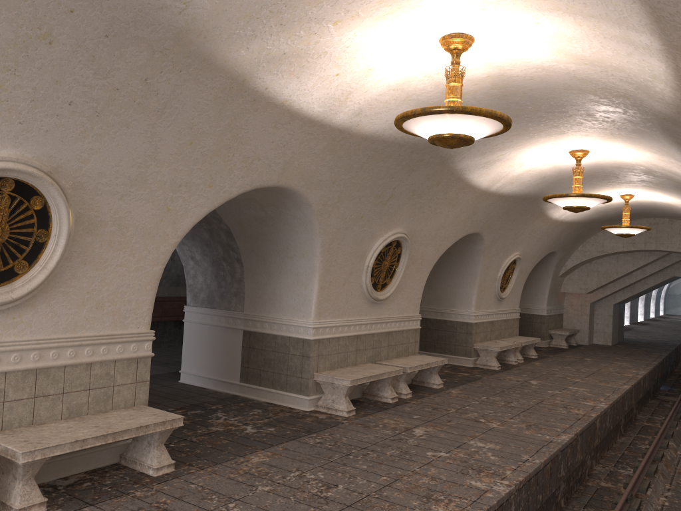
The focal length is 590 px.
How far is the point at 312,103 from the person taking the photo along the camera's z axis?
5.83 m

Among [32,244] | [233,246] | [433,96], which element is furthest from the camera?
[233,246]

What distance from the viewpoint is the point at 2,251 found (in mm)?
4567

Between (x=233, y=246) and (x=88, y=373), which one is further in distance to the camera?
(x=233, y=246)

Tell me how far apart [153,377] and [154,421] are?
4.78 meters

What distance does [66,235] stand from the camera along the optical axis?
4.83 m

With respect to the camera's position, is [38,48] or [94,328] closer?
[38,48]

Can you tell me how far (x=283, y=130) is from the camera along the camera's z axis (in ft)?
19.6

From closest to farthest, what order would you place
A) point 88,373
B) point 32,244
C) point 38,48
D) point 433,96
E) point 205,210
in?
point 38,48 < point 32,244 < point 88,373 < point 205,210 < point 433,96

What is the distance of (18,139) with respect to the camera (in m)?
4.29

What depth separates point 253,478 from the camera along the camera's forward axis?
538 cm

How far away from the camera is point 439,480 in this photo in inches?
221

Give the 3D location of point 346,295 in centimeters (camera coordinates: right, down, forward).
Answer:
(8, 59, 872)

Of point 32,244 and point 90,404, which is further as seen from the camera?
point 90,404

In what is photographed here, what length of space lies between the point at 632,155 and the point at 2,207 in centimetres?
832

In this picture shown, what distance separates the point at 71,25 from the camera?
3.91 m

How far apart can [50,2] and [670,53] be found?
158 inches

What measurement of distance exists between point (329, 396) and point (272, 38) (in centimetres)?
498

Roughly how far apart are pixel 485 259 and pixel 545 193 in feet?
6.38

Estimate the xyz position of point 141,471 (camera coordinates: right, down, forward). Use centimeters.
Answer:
(-180, 196, 536)

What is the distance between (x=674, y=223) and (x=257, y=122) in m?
15.1

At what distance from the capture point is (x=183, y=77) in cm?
476

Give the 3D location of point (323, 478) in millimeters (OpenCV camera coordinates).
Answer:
(-158, 2071, 5491)
